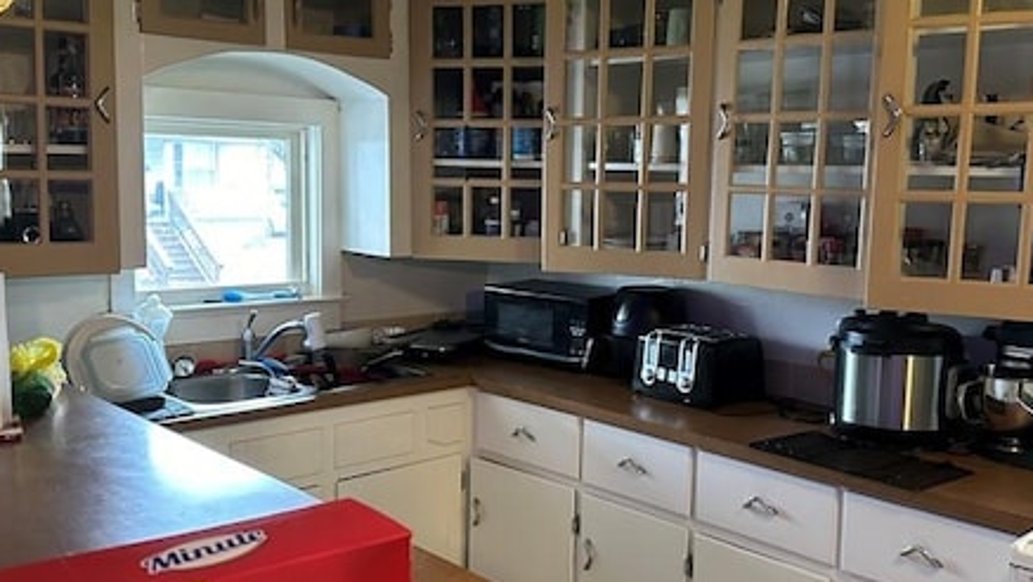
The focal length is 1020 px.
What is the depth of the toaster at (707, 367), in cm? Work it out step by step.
Edges: (634, 360), (764, 377)
Real span ≈ 37.2 cm
Span in pixels = sqrt((764 - 634)^2 + (377 - 360)^2) = 131 px
Distance = focal length * real span / span in pixels = 1020 * 37.2 / 131 = 289.6 cm
